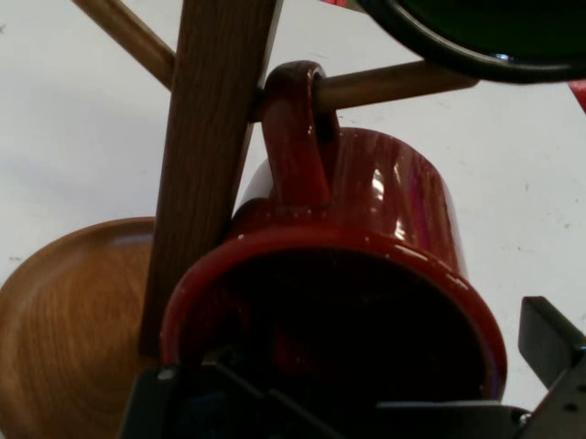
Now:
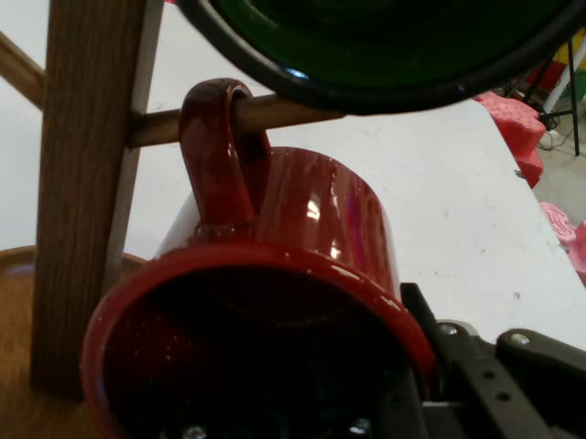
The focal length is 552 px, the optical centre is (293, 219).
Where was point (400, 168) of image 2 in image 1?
[475, 141]
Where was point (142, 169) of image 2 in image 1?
hidden
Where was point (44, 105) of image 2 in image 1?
[174, 82]
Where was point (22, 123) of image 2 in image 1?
[107, 98]
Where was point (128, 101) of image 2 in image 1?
[256, 77]
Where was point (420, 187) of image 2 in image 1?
[497, 160]
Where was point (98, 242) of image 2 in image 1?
[216, 215]
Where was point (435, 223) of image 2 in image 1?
[514, 197]
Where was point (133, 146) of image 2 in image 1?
[252, 121]
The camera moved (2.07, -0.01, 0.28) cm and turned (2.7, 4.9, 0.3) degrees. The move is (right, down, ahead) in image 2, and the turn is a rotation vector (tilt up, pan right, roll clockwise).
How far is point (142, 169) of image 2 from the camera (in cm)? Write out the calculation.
In image 1: hidden, so can't triangulate
Depth by eye ≈ 39.7 cm
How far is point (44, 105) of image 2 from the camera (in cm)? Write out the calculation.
In image 1: (174, 82)
Lens distortion: small
With the camera's turn undone = (174, 82) rotated by (-2.7, -4.9, -0.3) degrees = (124, 107)
Disparity in x = 124 − 44 = 80 px
Pixels from centre = 124 − 293 = -169 px
Depth = (focal length × move right − pixels from centre × move ahead) / disparity = (552 × 2.07 − (-169) × 0.28) / 80 = (1142.64 − (-47.32)) / 80 = 1189.96 / 80 = 14.9 cm
